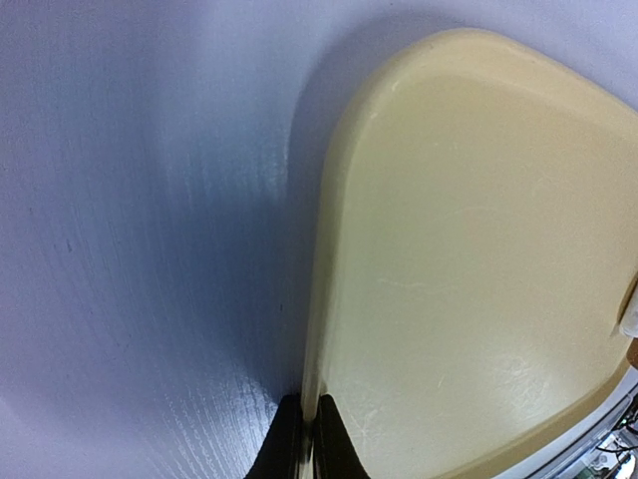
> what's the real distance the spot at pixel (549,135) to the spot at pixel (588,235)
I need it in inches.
2.3 in
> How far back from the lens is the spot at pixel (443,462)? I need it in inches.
5.9 in
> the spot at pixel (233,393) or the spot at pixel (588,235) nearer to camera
The spot at pixel (233,393)
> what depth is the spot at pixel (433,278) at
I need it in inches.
3.6 in
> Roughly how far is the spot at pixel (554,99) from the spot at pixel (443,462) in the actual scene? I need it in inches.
7.2 in
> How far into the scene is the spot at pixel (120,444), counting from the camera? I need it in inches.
3.4 in
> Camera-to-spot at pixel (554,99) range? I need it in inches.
3.3 in
